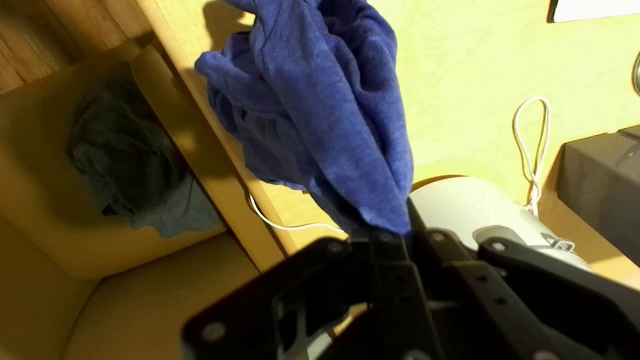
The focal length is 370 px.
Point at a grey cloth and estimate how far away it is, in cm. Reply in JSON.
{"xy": [123, 154], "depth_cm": 74.4}
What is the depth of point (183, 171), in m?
0.771
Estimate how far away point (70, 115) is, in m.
0.771
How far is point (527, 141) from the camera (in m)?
0.630
